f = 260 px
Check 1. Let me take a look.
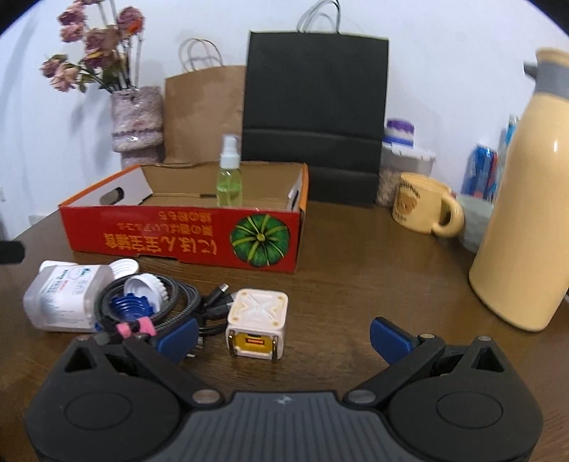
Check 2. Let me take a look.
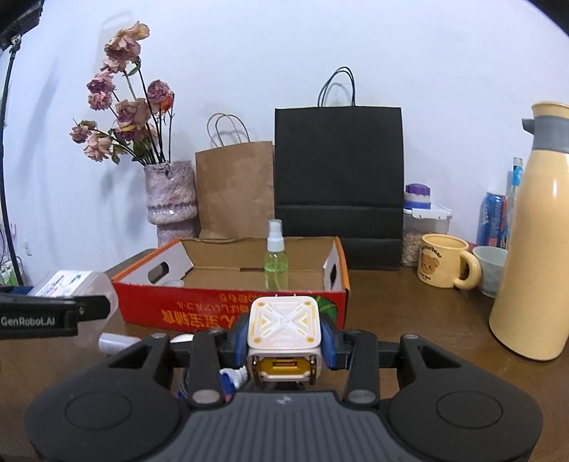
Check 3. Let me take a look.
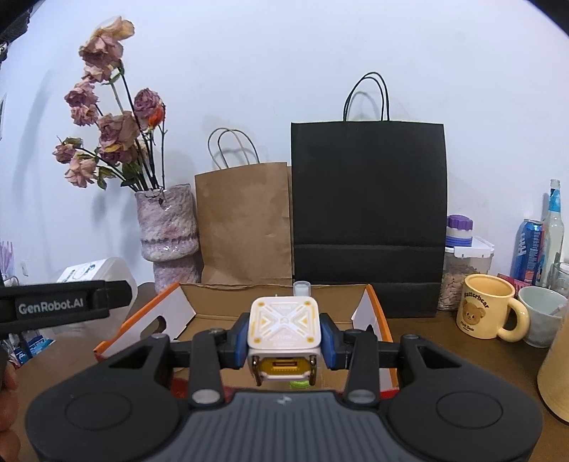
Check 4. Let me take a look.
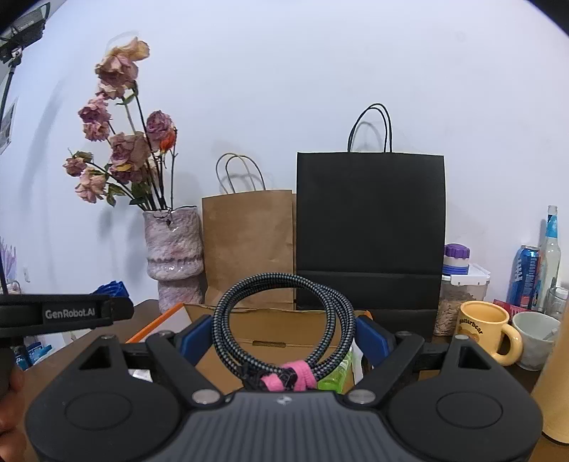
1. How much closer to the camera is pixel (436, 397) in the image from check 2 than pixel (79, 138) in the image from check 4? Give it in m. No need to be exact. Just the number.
0.61
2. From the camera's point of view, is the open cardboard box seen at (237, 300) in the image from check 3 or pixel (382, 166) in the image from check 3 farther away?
open cardboard box seen at (237, 300) in the image from check 3
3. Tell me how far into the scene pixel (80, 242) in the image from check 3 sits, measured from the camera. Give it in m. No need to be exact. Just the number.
0.73
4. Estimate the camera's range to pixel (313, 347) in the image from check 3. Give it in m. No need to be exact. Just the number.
0.11
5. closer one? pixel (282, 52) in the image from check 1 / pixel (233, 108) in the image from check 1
pixel (282, 52) in the image from check 1
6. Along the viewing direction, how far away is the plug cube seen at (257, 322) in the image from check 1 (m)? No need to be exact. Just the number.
0.17
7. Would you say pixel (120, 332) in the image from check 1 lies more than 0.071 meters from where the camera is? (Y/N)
Y
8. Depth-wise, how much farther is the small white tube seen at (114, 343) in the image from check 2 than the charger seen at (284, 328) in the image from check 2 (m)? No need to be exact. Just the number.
0.14
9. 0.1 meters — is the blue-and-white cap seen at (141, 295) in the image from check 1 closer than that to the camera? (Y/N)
N
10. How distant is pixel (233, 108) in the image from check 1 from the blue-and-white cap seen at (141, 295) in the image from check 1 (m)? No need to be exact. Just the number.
0.43
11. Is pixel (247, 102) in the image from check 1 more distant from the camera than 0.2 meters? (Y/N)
Y
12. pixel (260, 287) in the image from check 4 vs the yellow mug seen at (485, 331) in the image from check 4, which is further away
yellow mug seen at (485, 331) in the image from check 4
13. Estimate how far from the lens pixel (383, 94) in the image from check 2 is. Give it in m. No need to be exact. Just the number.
0.50
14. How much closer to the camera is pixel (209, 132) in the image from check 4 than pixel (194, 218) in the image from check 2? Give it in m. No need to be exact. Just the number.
0.10
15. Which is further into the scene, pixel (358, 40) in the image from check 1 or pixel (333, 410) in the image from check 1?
pixel (358, 40) in the image from check 1
